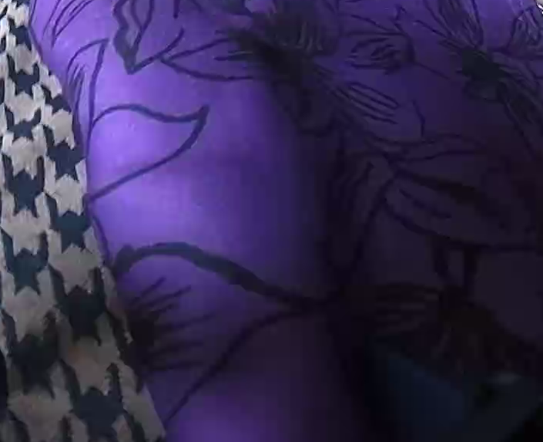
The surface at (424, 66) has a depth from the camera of 23.0 cm.
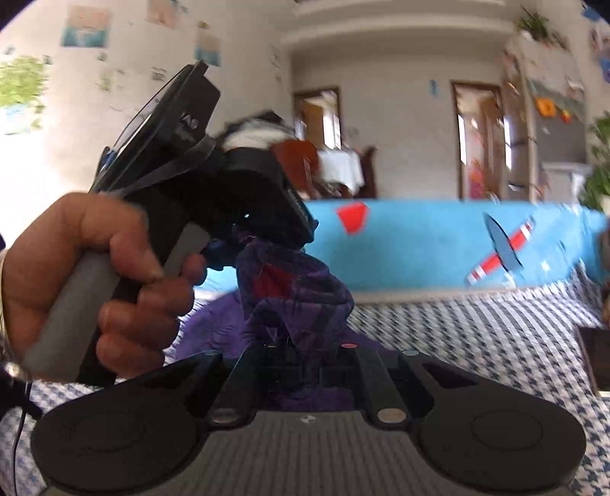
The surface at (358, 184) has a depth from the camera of 209.8 cm.
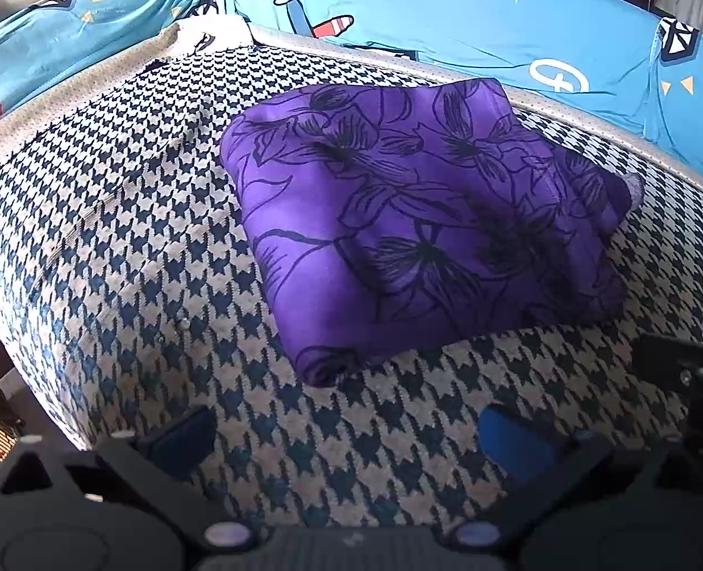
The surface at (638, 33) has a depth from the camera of 34.6 cm.
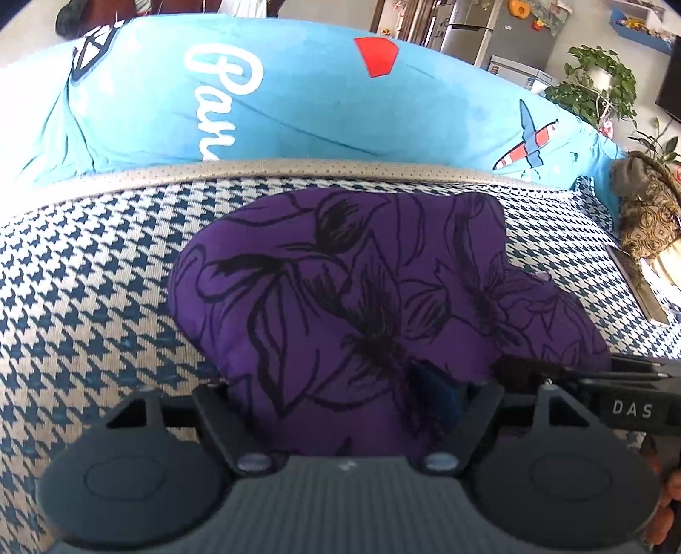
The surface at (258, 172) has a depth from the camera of 32.3 cm.
